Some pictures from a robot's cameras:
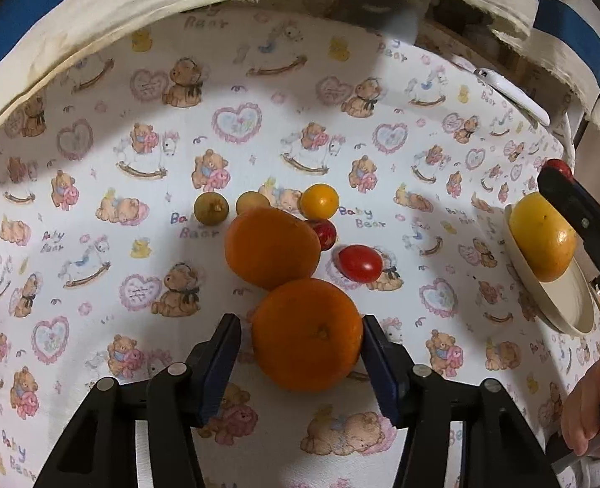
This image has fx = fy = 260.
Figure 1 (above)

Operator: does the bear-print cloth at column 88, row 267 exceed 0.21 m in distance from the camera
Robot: No.
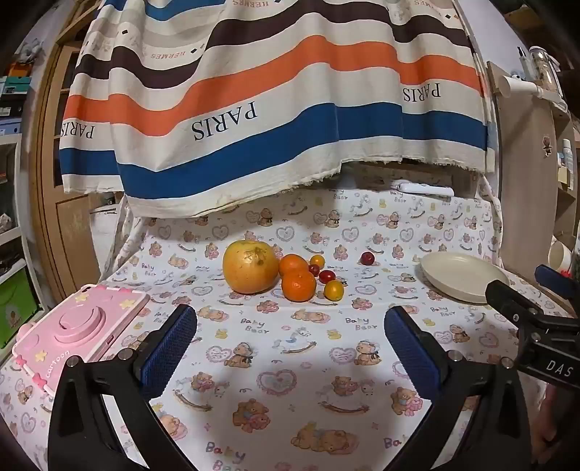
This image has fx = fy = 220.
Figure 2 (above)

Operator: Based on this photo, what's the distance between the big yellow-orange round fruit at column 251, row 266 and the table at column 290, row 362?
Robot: Around 0.146 m, point to point.
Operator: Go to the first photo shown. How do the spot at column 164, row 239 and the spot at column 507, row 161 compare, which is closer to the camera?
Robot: Going with the spot at column 164, row 239.
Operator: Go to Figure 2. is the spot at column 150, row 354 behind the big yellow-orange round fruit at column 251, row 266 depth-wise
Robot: No.
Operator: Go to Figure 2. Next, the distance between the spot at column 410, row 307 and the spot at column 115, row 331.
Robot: Looks like 0.409 m.
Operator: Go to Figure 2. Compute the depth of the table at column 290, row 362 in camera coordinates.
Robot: Close to 0.198 m.
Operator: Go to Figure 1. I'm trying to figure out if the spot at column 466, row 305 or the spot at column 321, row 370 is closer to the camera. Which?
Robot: The spot at column 321, row 370 is nearer the lens.
